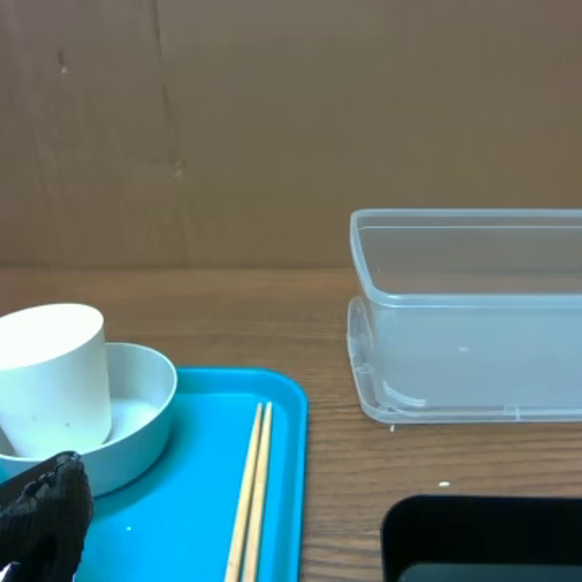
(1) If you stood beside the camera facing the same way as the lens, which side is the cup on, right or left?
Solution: left
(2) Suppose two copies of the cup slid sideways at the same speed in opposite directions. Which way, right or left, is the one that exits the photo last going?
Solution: right
